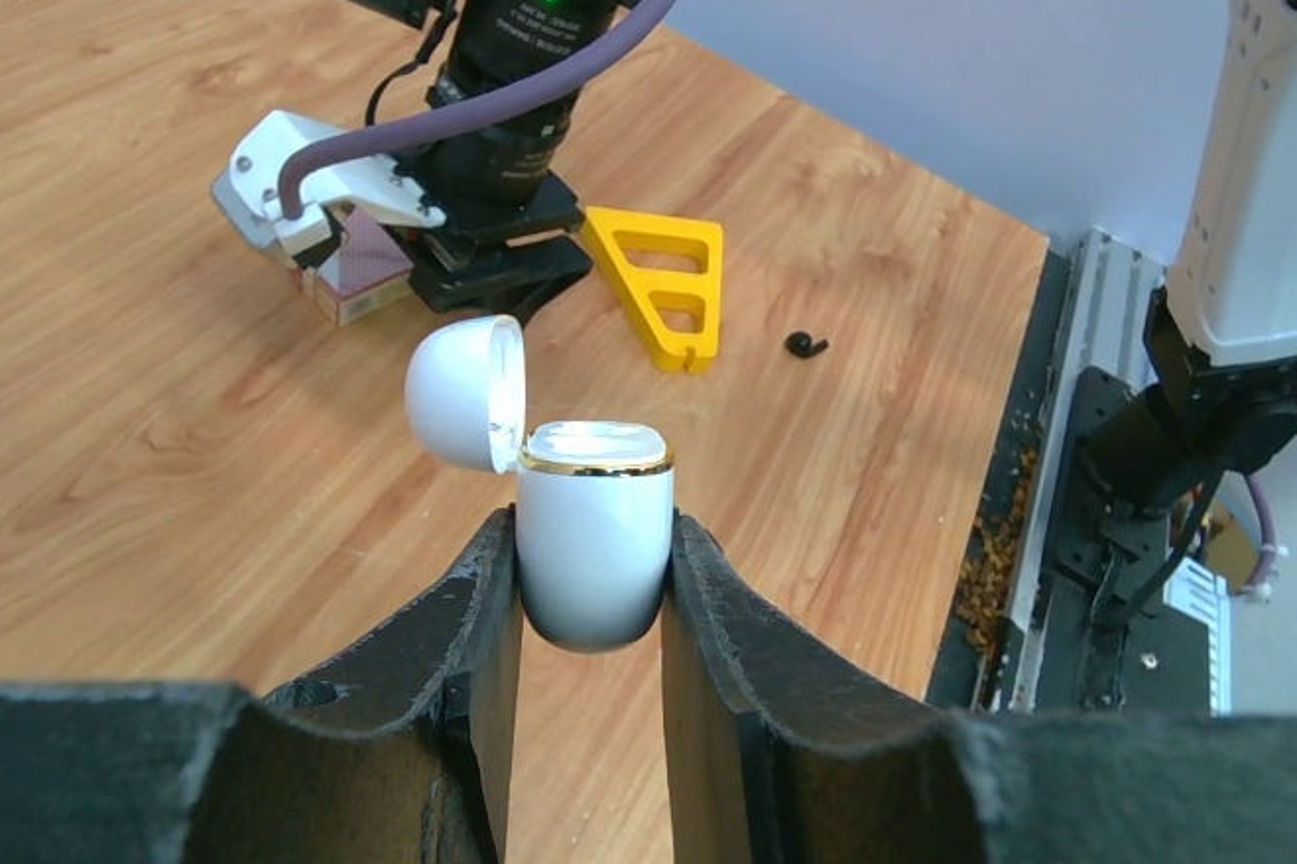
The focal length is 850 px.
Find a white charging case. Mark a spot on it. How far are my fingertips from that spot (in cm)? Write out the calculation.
Where the fingertips would meet: at (595, 528), depth ≈ 14.9 cm
White charging case: at (597, 465), depth ≈ 11.2 cm
Ahead = object depth − fingertip depth = 11.2 − 14.9 = -3.7 cm
Right of the fingertips ≈ 0.1 cm
Down from the fingertips ≈ -1.3 cm
Distance = √(ahead² + right² + down²) = √((-3.7)² + 0.1² + (-1.3)²) = 3.9 cm
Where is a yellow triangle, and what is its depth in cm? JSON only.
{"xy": [620, 233], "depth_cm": 54.9}
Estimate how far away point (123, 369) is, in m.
0.406
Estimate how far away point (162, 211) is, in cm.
47.2
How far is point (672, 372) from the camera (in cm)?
50.5
